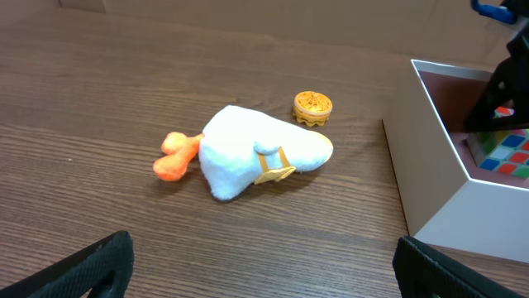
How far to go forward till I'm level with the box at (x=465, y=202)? 3.5 inches
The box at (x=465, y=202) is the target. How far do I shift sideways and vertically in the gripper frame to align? 5.8 inches right and 1.9 inches down
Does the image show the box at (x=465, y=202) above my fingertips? yes
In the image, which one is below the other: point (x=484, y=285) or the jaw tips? point (x=484, y=285)
